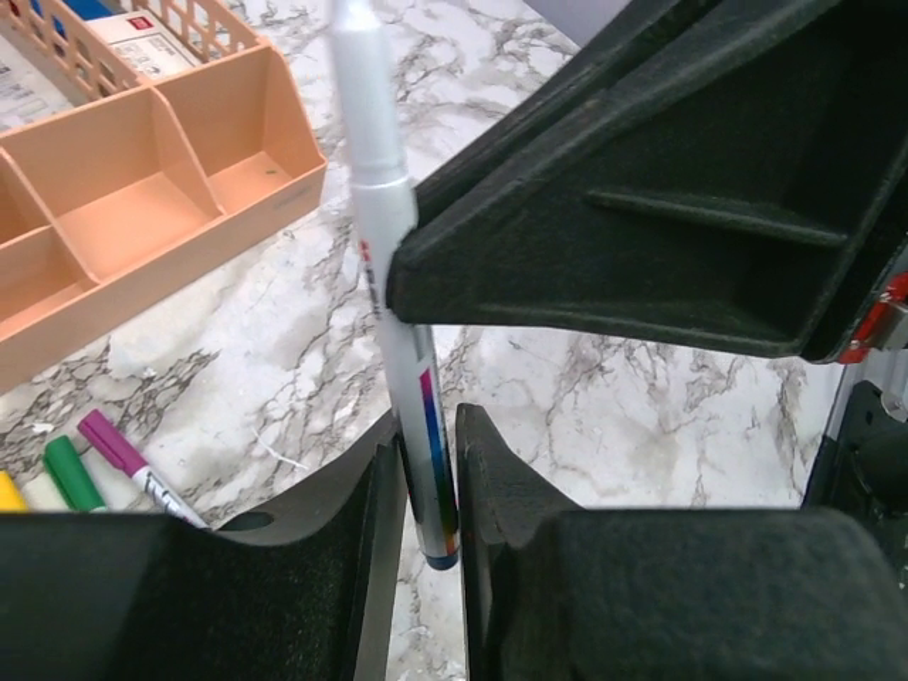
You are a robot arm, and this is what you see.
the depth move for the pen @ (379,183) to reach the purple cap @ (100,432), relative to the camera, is farther
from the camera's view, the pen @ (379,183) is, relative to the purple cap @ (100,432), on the right.
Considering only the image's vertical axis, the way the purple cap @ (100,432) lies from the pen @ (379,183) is down.
